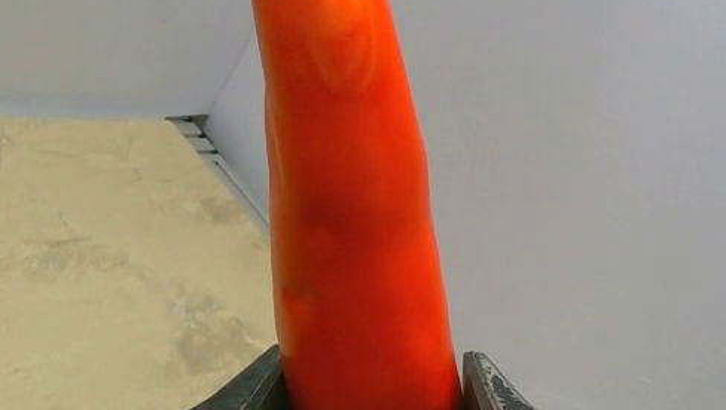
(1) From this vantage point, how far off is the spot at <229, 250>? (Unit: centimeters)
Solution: About 65.4 centimeters.
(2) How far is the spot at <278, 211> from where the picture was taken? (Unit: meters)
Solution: About 0.100 meters.
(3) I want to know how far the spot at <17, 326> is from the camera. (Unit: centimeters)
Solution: About 46.7 centimeters.
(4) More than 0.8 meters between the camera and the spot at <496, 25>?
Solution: No.
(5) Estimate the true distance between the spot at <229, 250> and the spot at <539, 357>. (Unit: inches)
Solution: About 12.8 inches.
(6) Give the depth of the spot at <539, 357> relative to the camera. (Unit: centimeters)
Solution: About 60.3 centimeters.
